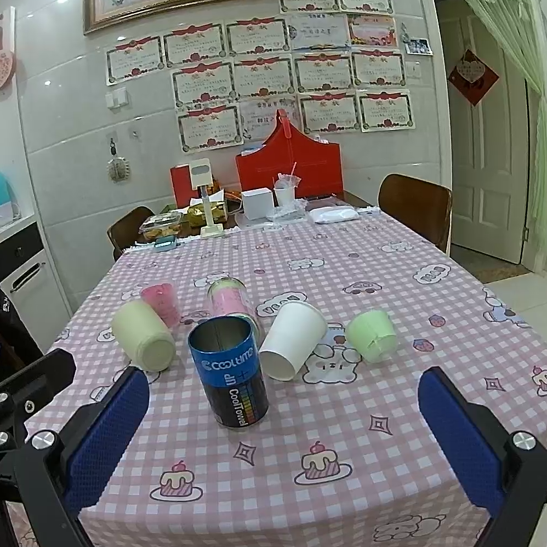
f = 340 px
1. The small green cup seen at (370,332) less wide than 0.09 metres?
yes
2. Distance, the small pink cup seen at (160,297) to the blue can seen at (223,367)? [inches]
approximately 11 inches
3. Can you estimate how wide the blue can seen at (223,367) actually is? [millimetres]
approximately 61 millimetres
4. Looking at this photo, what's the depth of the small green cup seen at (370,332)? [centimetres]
approximately 40 centimetres
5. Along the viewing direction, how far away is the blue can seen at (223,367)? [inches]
approximately 12 inches
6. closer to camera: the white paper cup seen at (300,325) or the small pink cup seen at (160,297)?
the white paper cup
